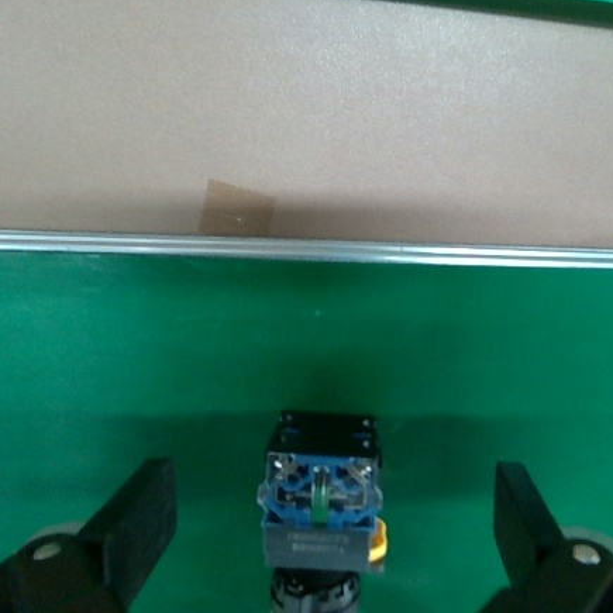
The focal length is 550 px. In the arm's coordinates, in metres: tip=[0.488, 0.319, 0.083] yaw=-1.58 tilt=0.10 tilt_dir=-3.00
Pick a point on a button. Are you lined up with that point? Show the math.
Button: pixel (320, 500)
Going straight down, the gripper lands at: (339, 475)
Error right in the picture ~ -0.004 m
Error up in the picture ~ 0.002 m
Picture right, in the arm's axes = (cos(yaw), sin(yaw)) = (cos(-1.58), sin(-1.58)) = (-0.009, -1.000)
Picture up, in the arm's axes = (-sin(yaw), cos(yaw)) = (1.000, -0.009)
Move = error right * picture right + error up * picture up = -0.004 * (-0.009, -1.000) + 0.002 * (1.000, -0.009) = (0.002, 0.004) m
New position = tip + move = (0.488, 0.319) + (0.002, 0.004) = (0.490, 0.323) m
Distance to move = sqrt(0.002**2 + 0.004**2) = 0.004 m
Lined up (within 0.02 m)? 0.004 < 0.02, so yes
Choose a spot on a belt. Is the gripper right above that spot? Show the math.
Belt: pixel (555, 361)
Going straight down, the gripper lands at: (339, 475)
Error right in the picture ~ 0.070 m
Error up in the picture ~ 0.029 m
Picture right, in the arm's axes = (cos(yaw), sin(yaw)) = (cos(-1.58), sin(-1.58)) = (-0.009, -1.000)
Picture up, in the arm's axes = (-sin(yaw), cos(yaw)) = (1.000, -0.009)
Move = error right * picture right + error up * picture up = 0.070 * (-0.009, -1.000) + 0.029 * (1.000, -0.009) = (0.028, -0.070) m
New position = tip + move = (0.488, 0.319) + (0.028, -0.070) = (0.516, 0.249) m
Distance to move = sqrt(0.028**2 + (-0.070)**2) = 0.075 m
Lined up (within 0.02 m)? 0.075 >= 0.02, so no
